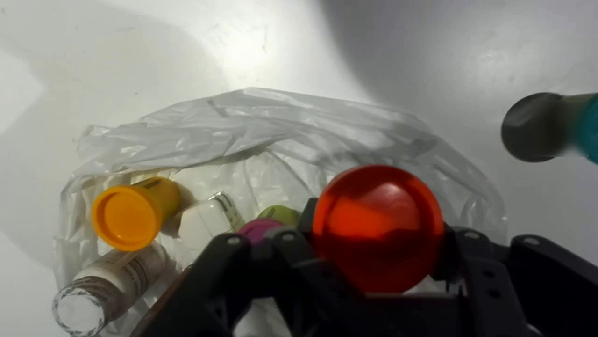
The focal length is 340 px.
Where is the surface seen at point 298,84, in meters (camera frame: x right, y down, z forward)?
(-0.002, -0.068, 0.271)

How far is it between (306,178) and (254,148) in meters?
0.050

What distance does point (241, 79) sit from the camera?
27.5 centimetres

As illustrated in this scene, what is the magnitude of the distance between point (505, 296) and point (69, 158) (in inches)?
13.57

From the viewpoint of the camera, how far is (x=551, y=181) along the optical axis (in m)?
0.266

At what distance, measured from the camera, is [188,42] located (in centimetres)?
27.3

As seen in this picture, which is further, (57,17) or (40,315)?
(40,315)

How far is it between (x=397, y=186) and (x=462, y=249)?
3.3 cm

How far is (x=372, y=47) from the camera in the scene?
258mm

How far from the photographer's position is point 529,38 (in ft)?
0.804

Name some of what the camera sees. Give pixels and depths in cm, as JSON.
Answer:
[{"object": "red lid", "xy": [378, 206], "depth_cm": 13.7}]

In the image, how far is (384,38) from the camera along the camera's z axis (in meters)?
0.256

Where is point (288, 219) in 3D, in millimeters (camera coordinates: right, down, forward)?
(-9, 38, 267)

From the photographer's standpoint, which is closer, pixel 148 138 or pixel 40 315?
pixel 148 138

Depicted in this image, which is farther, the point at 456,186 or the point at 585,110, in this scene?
the point at 456,186

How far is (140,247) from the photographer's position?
25.6 centimetres

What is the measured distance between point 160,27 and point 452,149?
0.245 meters

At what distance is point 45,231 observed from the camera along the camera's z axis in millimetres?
330
